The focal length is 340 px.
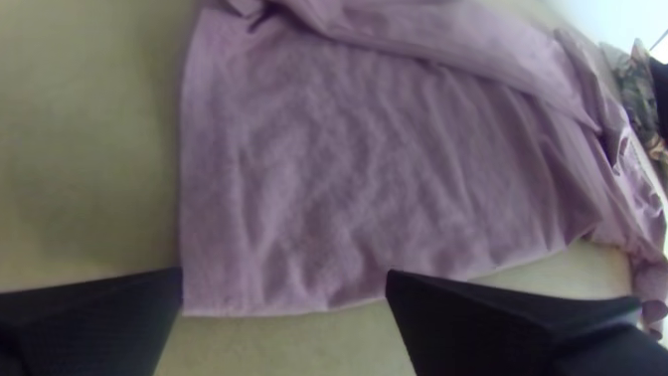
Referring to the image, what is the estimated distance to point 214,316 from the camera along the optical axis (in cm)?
11.7

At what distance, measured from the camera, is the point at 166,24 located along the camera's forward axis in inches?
6.55

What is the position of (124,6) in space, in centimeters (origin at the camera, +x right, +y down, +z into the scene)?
(-12.6, -11.6, 16.3)

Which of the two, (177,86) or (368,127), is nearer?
(177,86)

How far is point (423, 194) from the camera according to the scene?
0.570 ft

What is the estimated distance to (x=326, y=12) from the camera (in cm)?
19.5

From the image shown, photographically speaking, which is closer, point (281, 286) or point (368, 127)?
point (281, 286)

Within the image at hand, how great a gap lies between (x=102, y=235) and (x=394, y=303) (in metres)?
0.11

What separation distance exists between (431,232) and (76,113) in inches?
7.27

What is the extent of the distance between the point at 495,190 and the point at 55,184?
0.23 meters

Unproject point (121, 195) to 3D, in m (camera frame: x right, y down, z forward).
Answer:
(-0.087, 0.003, 0.122)

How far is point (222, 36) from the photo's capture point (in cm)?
17.0

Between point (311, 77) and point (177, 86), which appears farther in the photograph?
point (311, 77)

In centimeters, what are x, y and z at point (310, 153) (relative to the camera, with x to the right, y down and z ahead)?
(-1.1, -1.6, 16.0)

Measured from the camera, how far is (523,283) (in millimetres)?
179

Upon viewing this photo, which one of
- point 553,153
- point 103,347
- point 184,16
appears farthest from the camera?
point 553,153

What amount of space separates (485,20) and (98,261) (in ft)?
1.13

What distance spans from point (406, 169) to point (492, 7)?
0.31 metres

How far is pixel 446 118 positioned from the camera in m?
0.20

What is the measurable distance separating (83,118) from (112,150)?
2.6 centimetres

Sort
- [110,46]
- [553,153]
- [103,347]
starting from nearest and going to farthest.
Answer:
1. [103,347]
2. [110,46]
3. [553,153]

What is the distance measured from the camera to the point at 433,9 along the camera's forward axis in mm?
248

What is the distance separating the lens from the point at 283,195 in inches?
5.79
